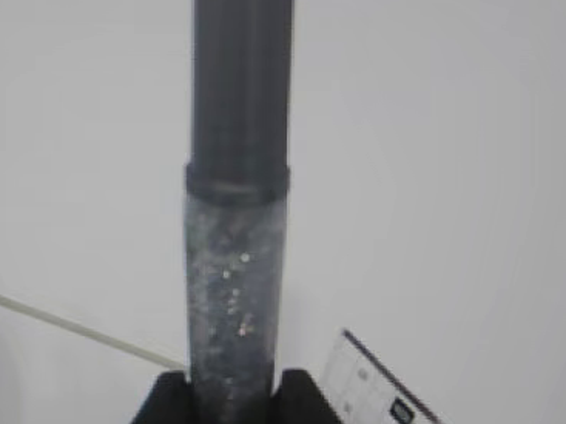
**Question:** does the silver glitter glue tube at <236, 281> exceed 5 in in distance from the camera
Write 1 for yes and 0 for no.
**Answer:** 0

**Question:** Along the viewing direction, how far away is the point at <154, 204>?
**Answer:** I'd estimate 16 in.

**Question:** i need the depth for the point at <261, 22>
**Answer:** I'd say 3 in.

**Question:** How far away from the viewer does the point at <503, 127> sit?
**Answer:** Around 19 in.

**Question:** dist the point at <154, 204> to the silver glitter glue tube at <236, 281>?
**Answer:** Around 12 in, point to point.

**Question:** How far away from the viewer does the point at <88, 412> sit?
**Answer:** About 12 in.

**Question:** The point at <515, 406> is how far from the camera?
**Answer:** The camera is 13 in from the point at <515, 406>.

